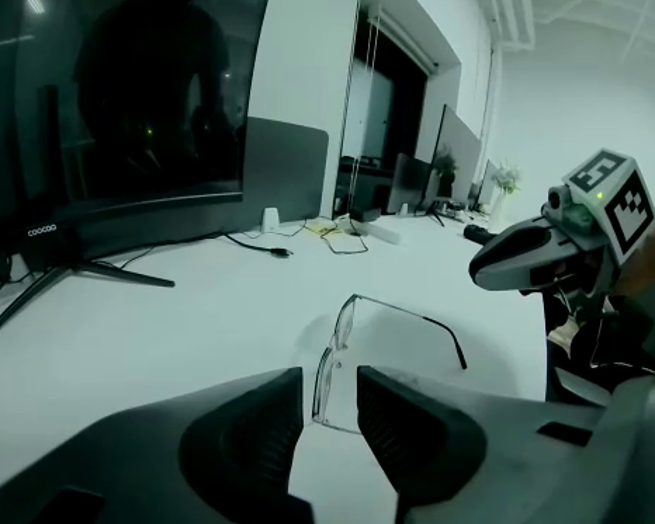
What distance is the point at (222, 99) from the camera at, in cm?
Somewhere near 25.7 cm.
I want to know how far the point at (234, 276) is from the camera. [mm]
Roughly 325 mm from the viewpoint.
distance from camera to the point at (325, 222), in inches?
That's 24.9 in.
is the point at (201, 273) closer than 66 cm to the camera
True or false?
True.
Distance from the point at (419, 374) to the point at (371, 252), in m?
My estimate is 0.320 m.
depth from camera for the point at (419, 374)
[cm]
Roughly 20.0 cm.
